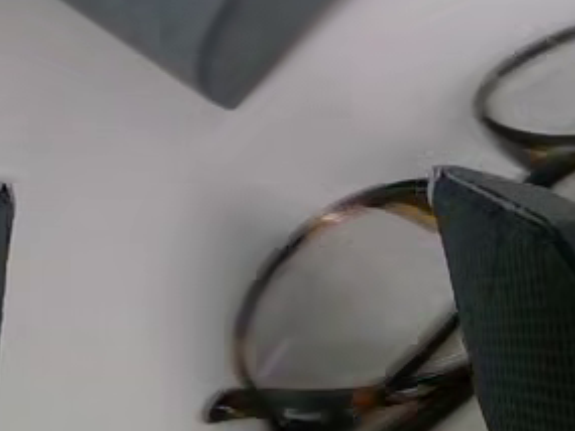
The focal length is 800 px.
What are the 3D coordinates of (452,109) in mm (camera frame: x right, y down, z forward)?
(35, -23, 179)

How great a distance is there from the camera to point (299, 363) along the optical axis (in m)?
0.153

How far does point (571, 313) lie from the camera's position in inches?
2.98

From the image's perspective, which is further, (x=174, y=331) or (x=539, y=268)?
(x=174, y=331)

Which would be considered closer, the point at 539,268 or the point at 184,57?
the point at 539,268

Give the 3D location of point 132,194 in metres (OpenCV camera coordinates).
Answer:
(-0.035, -0.005, 0.178)

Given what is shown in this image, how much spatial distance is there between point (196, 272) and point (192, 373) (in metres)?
0.022

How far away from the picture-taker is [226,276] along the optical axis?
164 millimetres

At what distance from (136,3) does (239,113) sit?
0.035 metres

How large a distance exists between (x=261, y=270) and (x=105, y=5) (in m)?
0.073

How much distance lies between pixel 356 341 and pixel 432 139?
0.158 feet

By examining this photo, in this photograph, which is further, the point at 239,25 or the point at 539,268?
the point at 239,25

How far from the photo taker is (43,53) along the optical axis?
0.207 meters

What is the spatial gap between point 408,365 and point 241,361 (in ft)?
0.100

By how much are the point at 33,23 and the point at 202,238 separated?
9.0 cm

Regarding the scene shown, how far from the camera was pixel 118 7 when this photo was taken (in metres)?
0.178

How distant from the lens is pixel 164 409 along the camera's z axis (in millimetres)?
151

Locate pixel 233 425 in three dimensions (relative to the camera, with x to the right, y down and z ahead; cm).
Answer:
(-1.0, 3.8, 14.9)

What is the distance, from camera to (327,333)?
15.6 cm

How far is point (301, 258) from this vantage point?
0.164 m

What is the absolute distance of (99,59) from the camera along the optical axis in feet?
0.665
